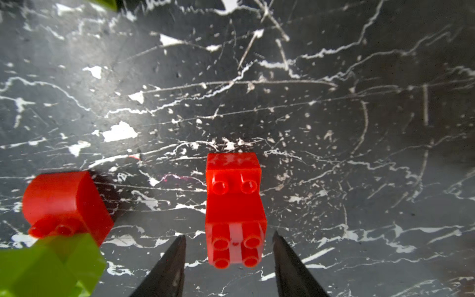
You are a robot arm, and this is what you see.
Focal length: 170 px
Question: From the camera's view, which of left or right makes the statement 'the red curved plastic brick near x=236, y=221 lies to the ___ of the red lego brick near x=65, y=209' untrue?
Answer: left

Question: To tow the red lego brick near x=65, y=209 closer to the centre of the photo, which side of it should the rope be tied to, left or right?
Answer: right

